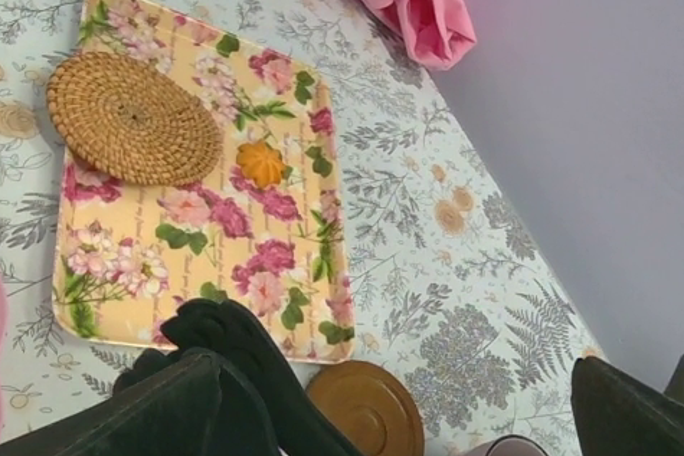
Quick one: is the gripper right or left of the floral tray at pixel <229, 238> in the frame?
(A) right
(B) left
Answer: A
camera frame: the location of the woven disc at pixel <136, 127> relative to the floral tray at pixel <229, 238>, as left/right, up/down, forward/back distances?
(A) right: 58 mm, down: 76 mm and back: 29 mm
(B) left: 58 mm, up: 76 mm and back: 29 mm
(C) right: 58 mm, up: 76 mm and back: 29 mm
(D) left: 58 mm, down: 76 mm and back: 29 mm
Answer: B
